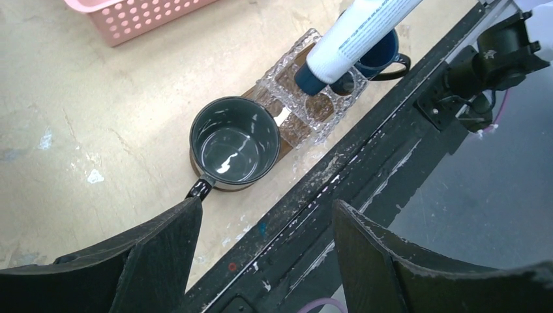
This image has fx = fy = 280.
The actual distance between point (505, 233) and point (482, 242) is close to 0.054 m.
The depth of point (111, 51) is 0.373 m.
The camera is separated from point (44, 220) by 0.318 m.
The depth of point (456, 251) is 0.447 m.
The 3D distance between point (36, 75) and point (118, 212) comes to 0.198 m.
